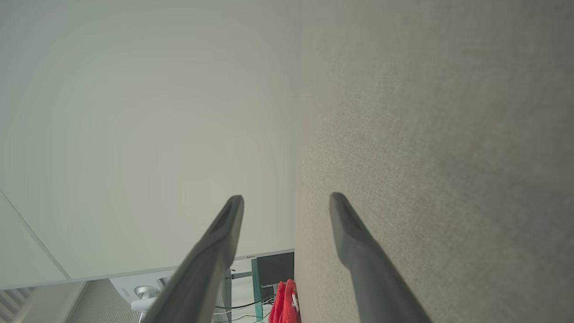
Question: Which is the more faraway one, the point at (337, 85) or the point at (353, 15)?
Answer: the point at (337, 85)

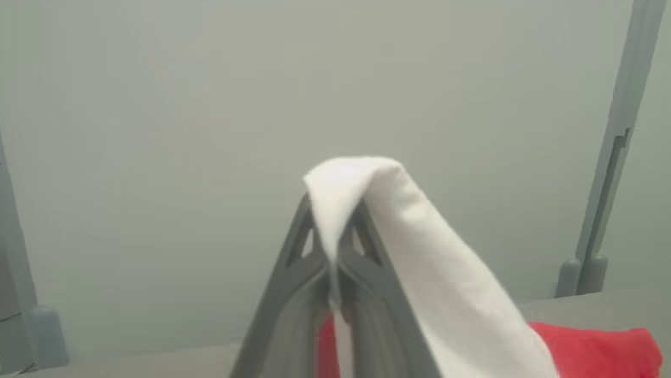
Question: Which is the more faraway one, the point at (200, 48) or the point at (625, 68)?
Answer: the point at (625, 68)

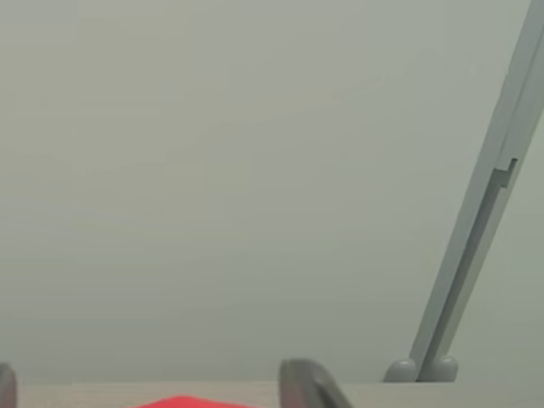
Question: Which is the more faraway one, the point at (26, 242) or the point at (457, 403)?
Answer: the point at (26, 242)

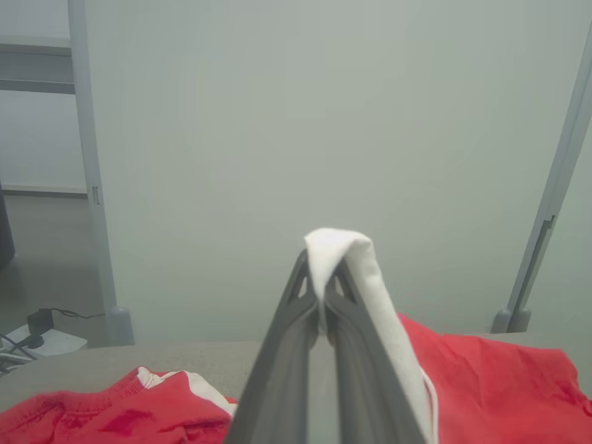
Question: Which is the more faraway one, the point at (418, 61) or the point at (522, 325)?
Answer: the point at (522, 325)

